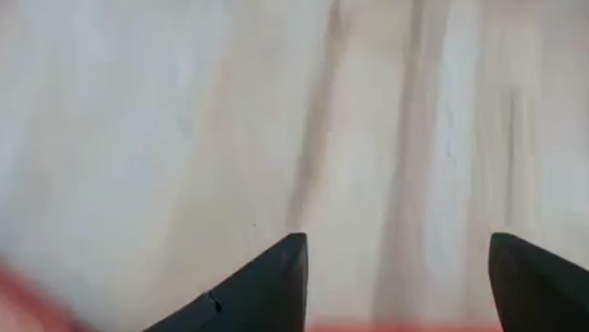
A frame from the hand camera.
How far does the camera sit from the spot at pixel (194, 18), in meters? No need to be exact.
The depth is 0.24 meters.
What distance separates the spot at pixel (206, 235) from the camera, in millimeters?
It's 209 millimeters away.
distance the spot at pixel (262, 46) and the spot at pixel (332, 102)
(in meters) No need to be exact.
Somewhere around 0.04 meters.
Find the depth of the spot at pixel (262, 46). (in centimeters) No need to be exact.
24 centimeters or so.
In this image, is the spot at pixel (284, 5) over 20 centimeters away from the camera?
yes
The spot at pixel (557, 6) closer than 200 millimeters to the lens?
no
